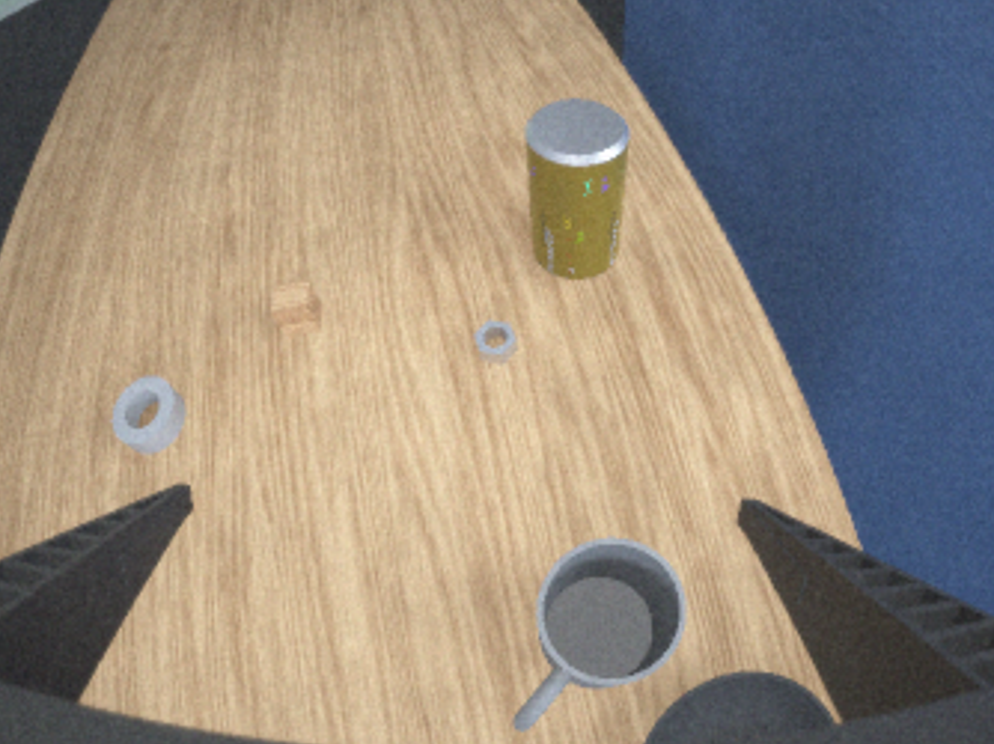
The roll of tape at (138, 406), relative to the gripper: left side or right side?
Left.
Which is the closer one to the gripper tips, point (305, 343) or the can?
The can.
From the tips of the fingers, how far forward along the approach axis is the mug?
Approximately 18.9 centimeters.
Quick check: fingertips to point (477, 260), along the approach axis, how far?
Approximately 38.5 centimeters.
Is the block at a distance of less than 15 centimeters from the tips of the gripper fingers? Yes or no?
No.
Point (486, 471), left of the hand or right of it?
Right.
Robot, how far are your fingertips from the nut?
Approximately 33.2 centimeters.
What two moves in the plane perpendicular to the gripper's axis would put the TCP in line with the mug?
7.9 centimeters right and 17.0 centimeters down.
